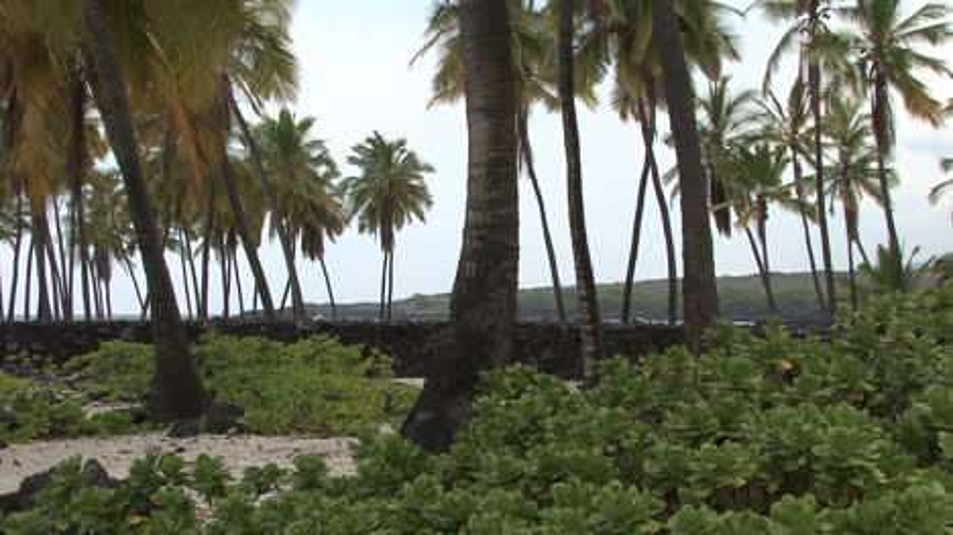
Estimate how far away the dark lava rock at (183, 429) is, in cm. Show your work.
Opposite edges: (166, 431), (199, 428)
True size ≈ 35.1 cm
Size in the image = √((199 - 166)² + (431 - 428)²) = 33 px
Focal length ≈ 910 px
Distance = focal length · true size / size in the image = 910 · 35.1 / 33 = 967.9 cm
